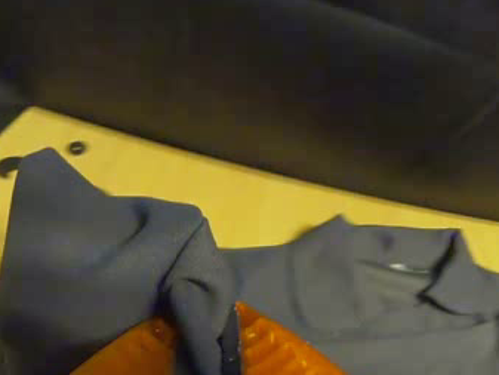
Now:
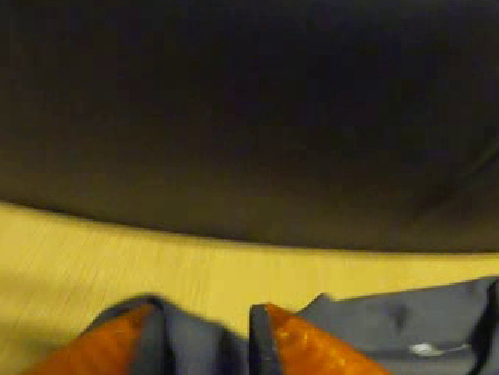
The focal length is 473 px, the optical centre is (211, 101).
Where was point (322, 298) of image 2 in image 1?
[337, 218]
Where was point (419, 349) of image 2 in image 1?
[396, 266]
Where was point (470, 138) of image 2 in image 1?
[438, 128]
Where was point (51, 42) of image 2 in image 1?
[203, 42]
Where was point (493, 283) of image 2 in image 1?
[455, 234]
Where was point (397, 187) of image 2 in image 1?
[390, 151]
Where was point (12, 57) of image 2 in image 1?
[175, 47]
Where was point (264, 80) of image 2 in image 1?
[322, 79]
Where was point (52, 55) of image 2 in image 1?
[202, 50]
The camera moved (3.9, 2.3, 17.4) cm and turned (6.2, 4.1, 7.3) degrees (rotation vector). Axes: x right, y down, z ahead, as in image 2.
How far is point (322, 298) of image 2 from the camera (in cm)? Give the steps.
Same point in image 1: (337, 218)
Lens distortion: too large to triangulate
Depth by eye: about 29.1 cm
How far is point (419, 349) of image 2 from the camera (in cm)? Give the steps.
Same point in image 1: (396, 266)
Lens distortion: too large to triangulate
Depth by eye: about 25.8 cm
